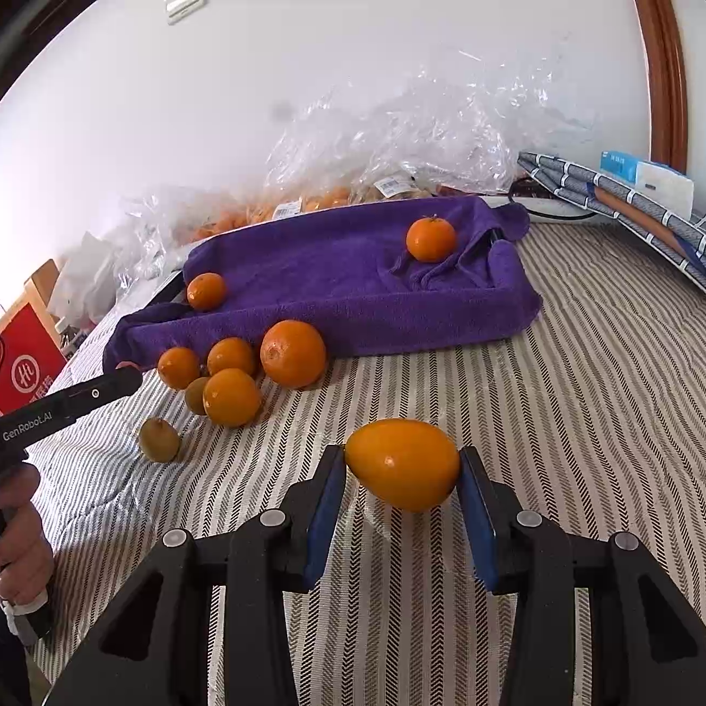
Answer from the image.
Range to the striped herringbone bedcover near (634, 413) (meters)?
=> Looks like 0.147 meters.
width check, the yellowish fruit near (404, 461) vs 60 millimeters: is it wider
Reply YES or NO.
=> NO
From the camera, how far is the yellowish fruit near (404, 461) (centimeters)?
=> Roughly 10.0 centimeters.
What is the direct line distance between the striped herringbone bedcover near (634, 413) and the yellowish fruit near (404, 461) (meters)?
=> Roughly 0.133 meters.
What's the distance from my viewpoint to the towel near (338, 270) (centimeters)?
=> Approximately 29.0 centimeters.
